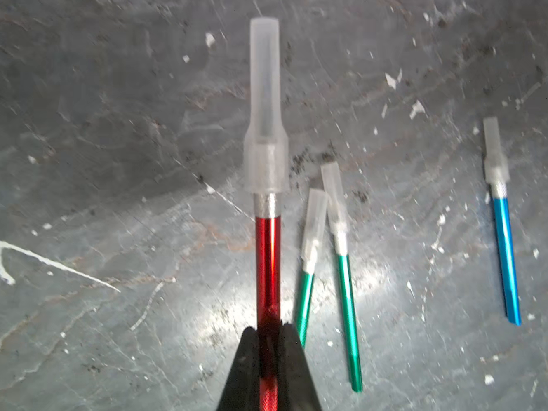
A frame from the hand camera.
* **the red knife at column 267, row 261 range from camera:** 8 cm
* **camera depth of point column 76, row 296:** 16 cm
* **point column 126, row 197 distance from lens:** 15 cm
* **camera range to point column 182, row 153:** 16 cm
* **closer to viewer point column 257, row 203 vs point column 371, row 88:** point column 257, row 203
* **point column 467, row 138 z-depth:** 19 cm
